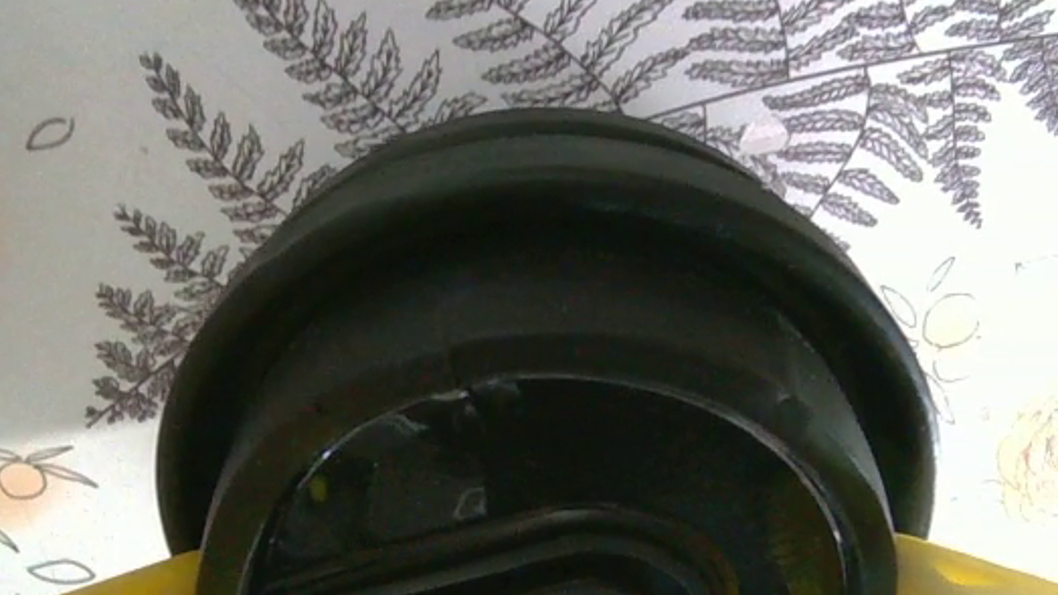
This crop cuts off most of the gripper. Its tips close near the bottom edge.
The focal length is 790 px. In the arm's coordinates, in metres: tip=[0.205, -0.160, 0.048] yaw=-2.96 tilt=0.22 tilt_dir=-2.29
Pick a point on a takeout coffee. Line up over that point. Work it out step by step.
Takeout coffee: at (549, 476)
Spot straight below the gripper: (550, 583)
Gap right in the picture ≈ -0.002 m
Gap up in the picture ≈ 0.023 m
Picture right, in the arm's axes = (cos(yaw), sin(yaw)) = (cos(-2.96), sin(-2.96)) = (-0.984, -0.181)
Picture up, in the arm's axes = (-sin(yaw), cos(yaw)) = (0.181, -0.984)
Move = gap right * picture right + gap up * picture up = -0.002 * (-0.984, -0.181) + 0.023 * (0.181, -0.984) = (0.006, -0.022) m
Target = tip + move = (0.205, -0.160) + (0.006, -0.022) = (0.211, -0.182) m
Length of the move = sqrt(0.006^2 + (-0.022)^2) = 0.023 m
Lined up before moving (within 0.02 m)? 0.023 >= 0.02, so no
